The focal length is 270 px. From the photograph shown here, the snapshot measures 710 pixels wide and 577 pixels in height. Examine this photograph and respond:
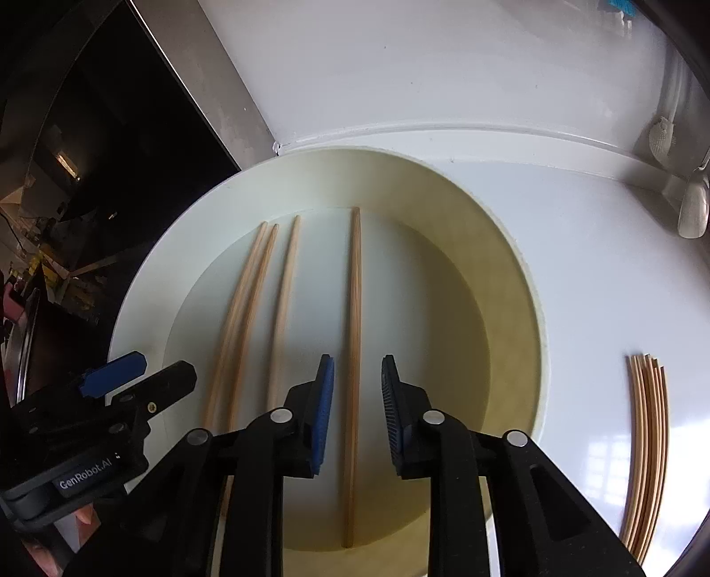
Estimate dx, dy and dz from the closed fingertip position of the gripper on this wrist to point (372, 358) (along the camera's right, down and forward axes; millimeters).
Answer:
(8, -3, 29)

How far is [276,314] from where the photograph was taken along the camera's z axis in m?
0.188

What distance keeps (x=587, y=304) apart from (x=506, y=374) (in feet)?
0.394

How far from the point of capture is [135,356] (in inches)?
5.81

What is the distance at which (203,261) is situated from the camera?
0.736ft

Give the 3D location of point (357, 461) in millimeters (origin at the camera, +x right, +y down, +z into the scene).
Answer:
(1, 88, 133)

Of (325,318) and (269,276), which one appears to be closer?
(325,318)

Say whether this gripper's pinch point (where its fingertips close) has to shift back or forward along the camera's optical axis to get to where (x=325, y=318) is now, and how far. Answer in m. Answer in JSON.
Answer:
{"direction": "forward", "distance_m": 0.048}

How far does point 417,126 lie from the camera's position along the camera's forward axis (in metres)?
0.230

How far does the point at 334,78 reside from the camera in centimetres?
19.3

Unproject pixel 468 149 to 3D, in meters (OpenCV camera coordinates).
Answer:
(0.117, -0.158, 0.235)

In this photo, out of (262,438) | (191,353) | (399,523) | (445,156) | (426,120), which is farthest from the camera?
(445,156)

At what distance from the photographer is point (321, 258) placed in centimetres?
19.9

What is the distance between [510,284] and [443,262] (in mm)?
65

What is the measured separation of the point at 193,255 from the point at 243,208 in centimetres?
6.4

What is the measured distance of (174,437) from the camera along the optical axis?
0.534 ft

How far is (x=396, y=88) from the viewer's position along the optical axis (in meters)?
0.197

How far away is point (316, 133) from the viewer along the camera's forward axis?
0.255 metres

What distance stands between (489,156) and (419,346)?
22.3 centimetres

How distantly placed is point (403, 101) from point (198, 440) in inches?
11.47

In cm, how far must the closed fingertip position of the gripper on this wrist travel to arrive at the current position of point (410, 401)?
4.4

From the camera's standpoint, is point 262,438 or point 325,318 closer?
point 262,438

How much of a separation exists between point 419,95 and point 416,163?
0.431 feet

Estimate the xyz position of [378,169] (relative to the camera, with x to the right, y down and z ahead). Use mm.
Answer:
(15, -88, 166)

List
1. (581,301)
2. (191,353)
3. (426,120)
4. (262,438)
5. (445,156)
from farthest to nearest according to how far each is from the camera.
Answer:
(445,156) > (426,120) > (191,353) > (581,301) > (262,438)

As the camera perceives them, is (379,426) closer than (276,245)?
Yes

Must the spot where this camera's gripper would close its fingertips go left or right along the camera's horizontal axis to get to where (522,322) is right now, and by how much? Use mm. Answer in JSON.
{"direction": "right", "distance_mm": 70}
